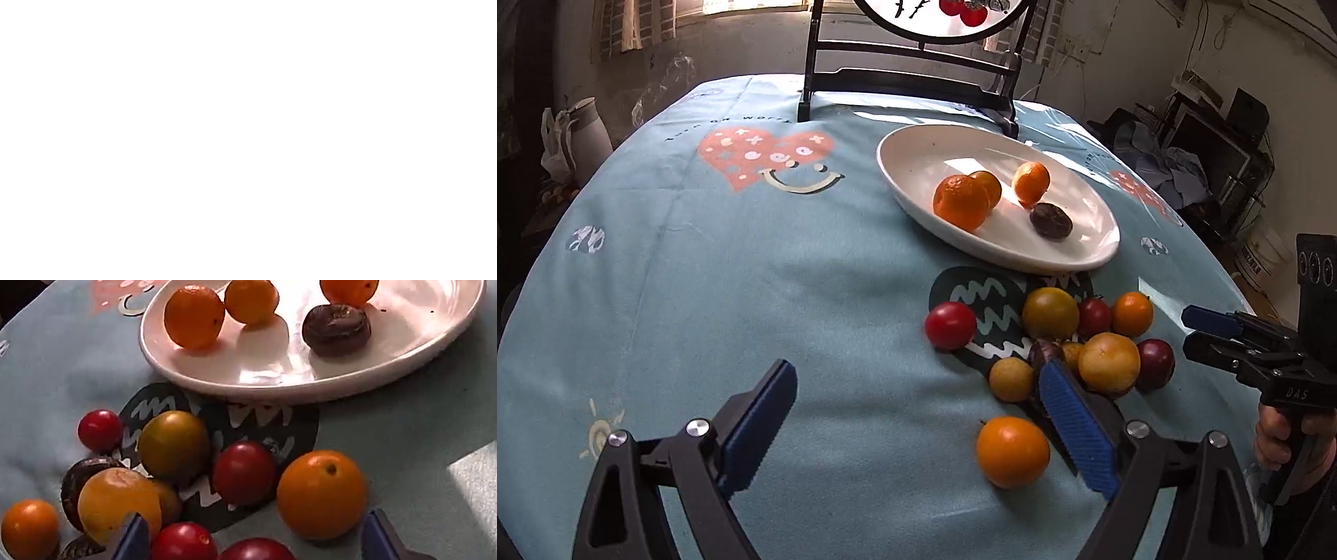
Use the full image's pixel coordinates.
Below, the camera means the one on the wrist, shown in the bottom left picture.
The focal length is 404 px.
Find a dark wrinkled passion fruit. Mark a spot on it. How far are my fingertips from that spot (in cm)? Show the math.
Where the fingertips would meet: at (261, 526), depth ≈ 12.9 cm
Dark wrinkled passion fruit: at (337, 329), depth ≈ 23.1 cm
Ahead = object depth − fingertip depth = 23.1 − 12.9 = 10.2 cm
Right of the fingertips ≈ 4.5 cm
Down from the fingertips ≈ -8.7 cm
Straight-line distance = √(ahead² + right² + down²) = √(10.2² + 4.5² + (-8.7)²) = 14.1 cm
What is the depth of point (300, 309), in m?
0.297
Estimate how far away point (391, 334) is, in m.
0.245
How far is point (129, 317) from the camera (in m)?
0.387
